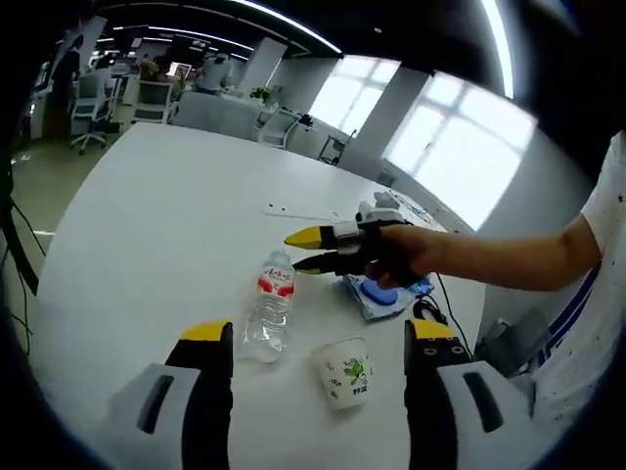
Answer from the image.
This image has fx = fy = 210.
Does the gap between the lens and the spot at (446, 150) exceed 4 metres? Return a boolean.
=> false
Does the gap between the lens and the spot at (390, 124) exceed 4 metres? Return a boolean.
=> false
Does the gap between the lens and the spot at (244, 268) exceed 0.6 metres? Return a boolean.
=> false
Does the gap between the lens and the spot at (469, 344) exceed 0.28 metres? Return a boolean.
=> true
